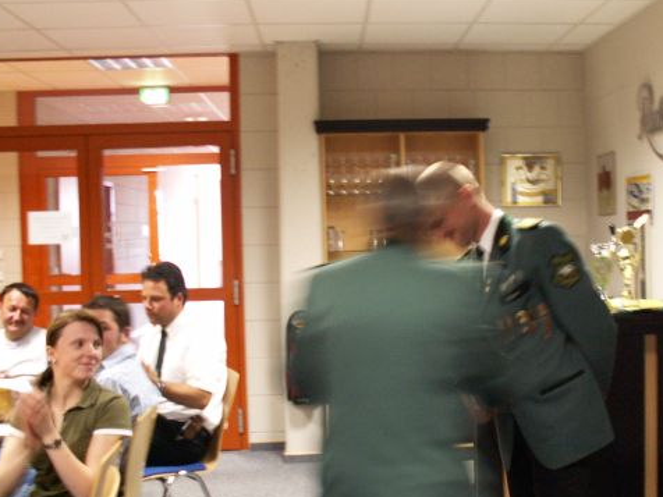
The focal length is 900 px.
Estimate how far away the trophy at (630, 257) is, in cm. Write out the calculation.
Edge pixels: (628, 224), (628, 299)
Physical span ≈ 30.5 cm
Apparent span = 299 − 224 = 75 px
Depth = focal length × physical span ÷ apparent span = 900 × 30.5 ÷ 75 = 366.0 cm
